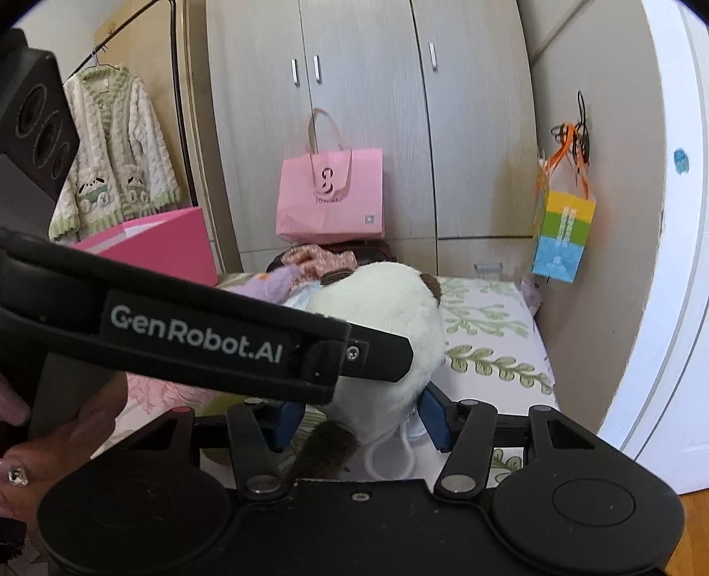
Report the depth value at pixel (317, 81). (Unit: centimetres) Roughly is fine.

83 centimetres

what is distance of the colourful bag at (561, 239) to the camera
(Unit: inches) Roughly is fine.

22 inches

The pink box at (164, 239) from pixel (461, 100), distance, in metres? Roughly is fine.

0.90 metres

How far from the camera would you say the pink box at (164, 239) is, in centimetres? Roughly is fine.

32 centimetres

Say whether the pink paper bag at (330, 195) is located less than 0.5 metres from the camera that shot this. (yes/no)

no

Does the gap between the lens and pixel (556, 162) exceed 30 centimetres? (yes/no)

yes

